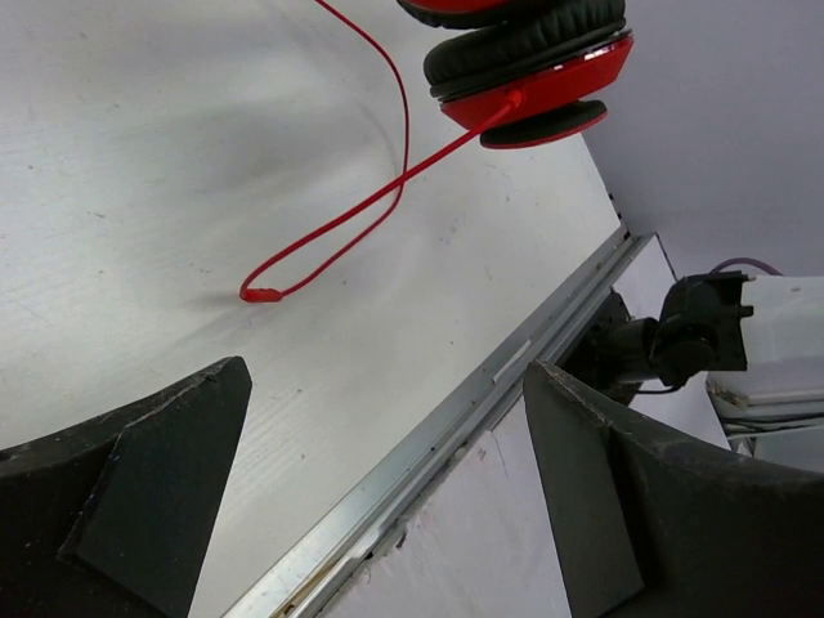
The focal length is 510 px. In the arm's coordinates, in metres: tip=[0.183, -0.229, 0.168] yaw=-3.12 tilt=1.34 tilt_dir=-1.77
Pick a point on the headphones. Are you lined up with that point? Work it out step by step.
Headphones: pixel (554, 50)
Where the gripper would land if it went straight down: (192, 427)
Offset right in the image ≈ 0.039 m
Offset up in the image ≈ 0.117 m
Image right, in the arm's axes = (cos(yaw), sin(yaw)) = (cos(-3.12), sin(-3.12)) = (-1.000, -0.022)
Image up, in the arm's axes = (-sin(yaw), cos(yaw)) = (0.022, -1.000)
Move = offset right * image right + offset up * image up = 0.039 * (-1.000, -0.022) + 0.117 * (0.022, -1.000) = (-0.036, -0.118) m
New position = tip + move = (0.183, -0.229) + (-0.036, -0.118) = (0.147, -0.347) m
Distance to move = sqrt((-0.036)^2 + (-0.118)^2) = 0.123 m
Lined up (within 0.02 m)? 0.123 >= 0.02, so no
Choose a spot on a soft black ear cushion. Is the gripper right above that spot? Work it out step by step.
Soft black ear cushion: pixel (554, 122)
Where the gripper would land if it went straight down: (192, 427)
Offset right in the image ≈ 0.066 m
Offset up in the image ≈ 0.114 m
Image right, in the arm's axes = (cos(yaw), sin(yaw)) = (cos(-3.12), sin(-3.12)) = (-1.000, -0.022)
Image up, in the arm's axes = (-sin(yaw), cos(yaw)) = (0.022, -1.000)
Move = offset right * image right + offset up * image up = 0.066 * (-1.000, -0.022) + 0.114 * (0.022, -1.000) = (-0.063, -0.115) m
New position = tip + move = (0.183, -0.229) + (-0.063, -0.115) = (0.120, -0.344) m
Distance to move = sqrt((-0.063)^2 + (-0.115)^2) = 0.131 m
Lined up (within 0.02 m)? 0.131 >= 0.02, so no
